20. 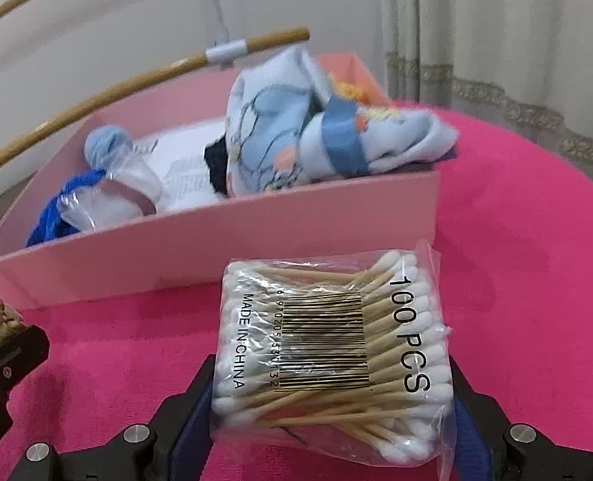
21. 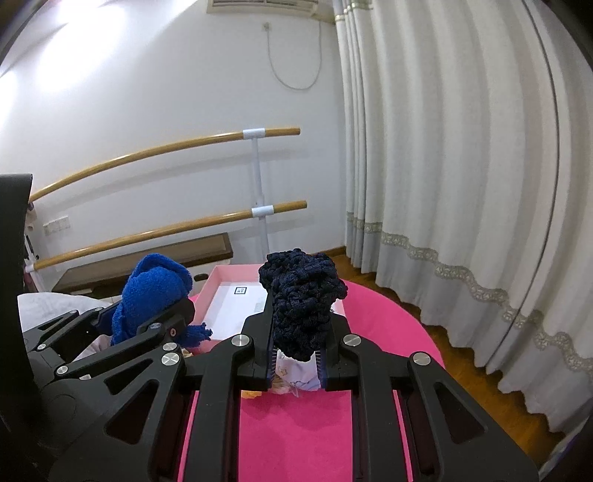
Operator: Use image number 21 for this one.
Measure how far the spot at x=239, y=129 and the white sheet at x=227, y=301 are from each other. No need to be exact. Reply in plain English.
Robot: Straight-line distance, the spot at x=239, y=129 to the white sheet at x=227, y=301: 127 centimetres.
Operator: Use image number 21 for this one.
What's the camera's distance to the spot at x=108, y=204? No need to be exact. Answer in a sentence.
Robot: The spot at x=108, y=204 is at a depth of 119 centimetres.
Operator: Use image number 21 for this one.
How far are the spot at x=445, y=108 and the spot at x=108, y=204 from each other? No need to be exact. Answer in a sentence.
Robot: The vector from the spot at x=445, y=108 to the spot at x=108, y=204 has a length of 207 centimetres.
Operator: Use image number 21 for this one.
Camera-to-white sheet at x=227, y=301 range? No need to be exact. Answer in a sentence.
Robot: The camera is separated from the white sheet at x=227, y=301 by 48 centimetres.
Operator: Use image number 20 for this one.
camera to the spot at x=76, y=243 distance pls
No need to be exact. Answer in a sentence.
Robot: The camera is separated from the spot at x=76, y=243 by 18 centimetres.
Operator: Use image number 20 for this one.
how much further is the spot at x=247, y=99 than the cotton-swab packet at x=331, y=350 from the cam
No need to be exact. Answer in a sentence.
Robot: Measured from the camera, the spot at x=247, y=99 sits behind the cotton-swab packet at x=331, y=350 by 9 centimetres.
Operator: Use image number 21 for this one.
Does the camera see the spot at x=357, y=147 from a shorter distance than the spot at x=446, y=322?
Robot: No
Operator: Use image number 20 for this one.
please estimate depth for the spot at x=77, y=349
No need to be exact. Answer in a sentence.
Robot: Along the camera's viewing axis, the spot at x=77, y=349 is 18 centimetres out.
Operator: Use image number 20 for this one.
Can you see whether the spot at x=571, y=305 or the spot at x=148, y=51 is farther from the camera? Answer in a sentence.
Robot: As for the spot at x=571, y=305 and the spot at x=148, y=51, the farther away is the spot at x=148, y=51.
